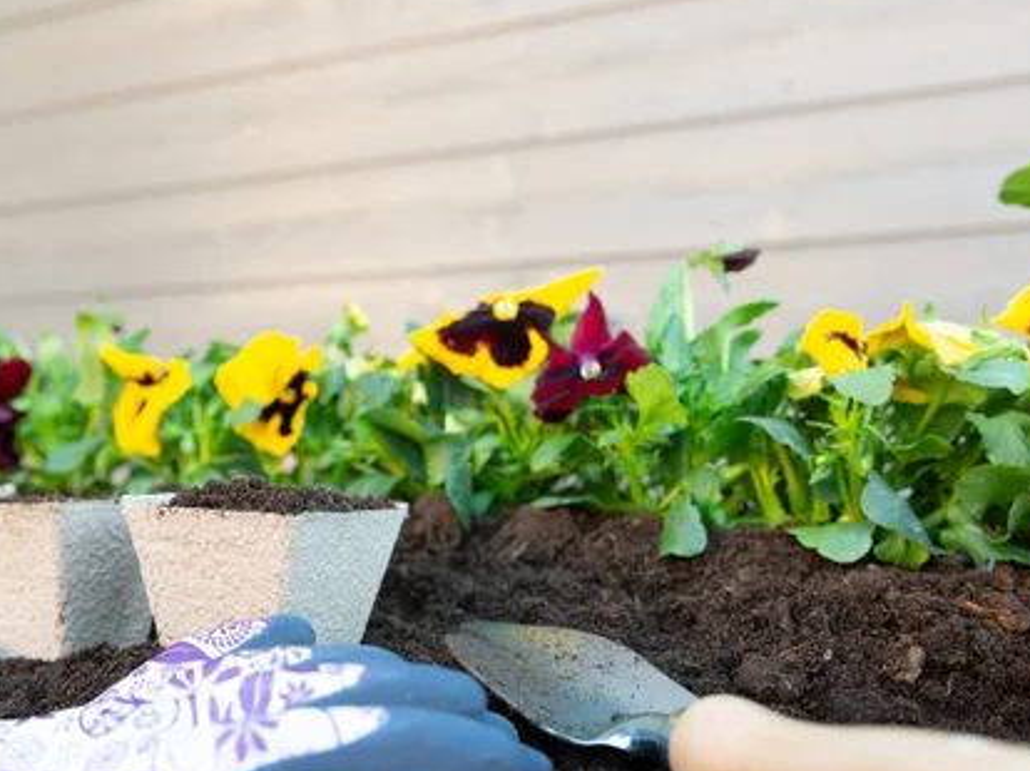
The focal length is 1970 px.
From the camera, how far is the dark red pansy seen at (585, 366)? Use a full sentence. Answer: In camera coordinates, the dark red pansy seen at (585, 366) has a depth of 0.672 meters.
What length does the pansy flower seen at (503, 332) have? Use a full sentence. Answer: The physical length of the pansy flower seen at (503, 332) comes to roughly 0.066 meters.
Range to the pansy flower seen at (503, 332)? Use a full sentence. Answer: Judging by eye, the pansy flower seen at (503, 332) is 0.701 meters from the camera.
